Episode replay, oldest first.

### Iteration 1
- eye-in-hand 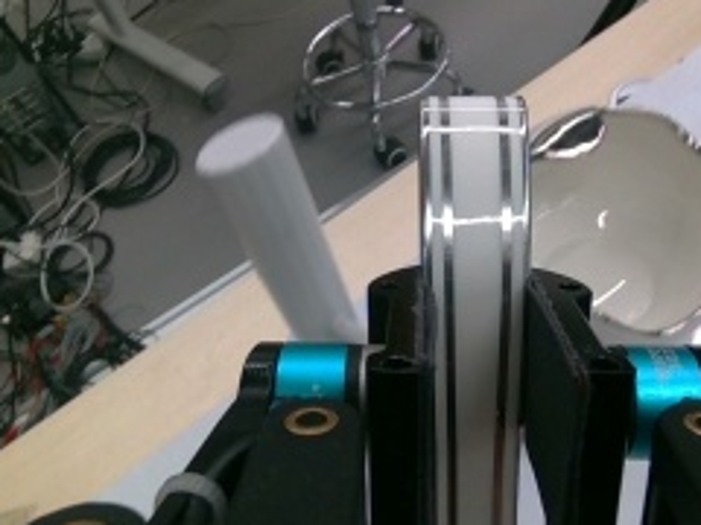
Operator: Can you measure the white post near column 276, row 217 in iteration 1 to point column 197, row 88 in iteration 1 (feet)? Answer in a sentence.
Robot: The white post near column 276, row 217 in iteration 1 and point column 197, row 88 in iteration 1 sit about 4.9 ft from each other.

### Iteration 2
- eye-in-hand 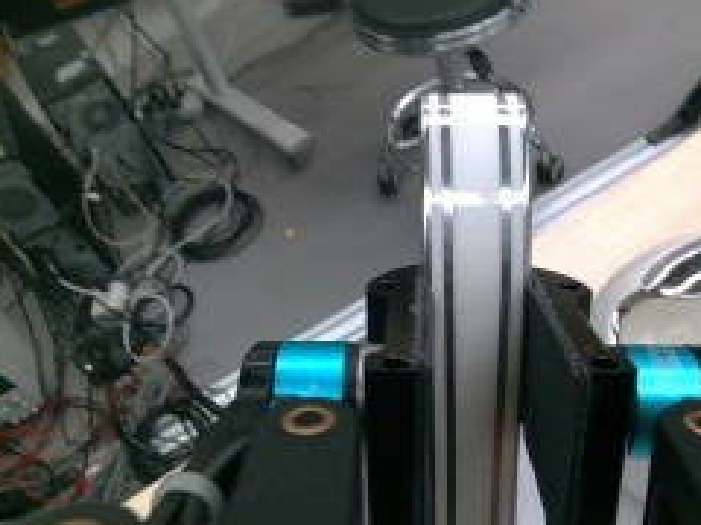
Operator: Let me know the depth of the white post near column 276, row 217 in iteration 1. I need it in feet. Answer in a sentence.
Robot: From where the picture was taken, the white post near column 276, row 217 in iteration 1 is about 0.5 ft away.
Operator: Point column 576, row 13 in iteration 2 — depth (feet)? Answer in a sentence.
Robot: Along the camera's viewing axis, point column 576, row 13 in iteration 2 is 5.7 ft out.
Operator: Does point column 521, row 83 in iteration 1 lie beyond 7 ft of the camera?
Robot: no
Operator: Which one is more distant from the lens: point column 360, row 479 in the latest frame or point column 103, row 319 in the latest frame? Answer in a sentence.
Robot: Of the pair point column 360, row 479 in the latest frame and point column 103, row 319 in the latest frame, the one farther out is point column 103, row 319 in the latest frame.
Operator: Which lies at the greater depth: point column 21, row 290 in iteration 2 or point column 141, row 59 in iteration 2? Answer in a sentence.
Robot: Comparing point column 21, row 290 in iteration 2 with point column 141, row 59 in iteration 2, the object at greater depth is point column 141, row 59 in iteration 2.
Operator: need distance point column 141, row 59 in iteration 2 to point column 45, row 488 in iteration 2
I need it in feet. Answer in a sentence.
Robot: Measured in 3D, the distance from point column 141, row 59 in iteration 2 to point column 45, row 488 in iteration 2 is 4.8 ft.
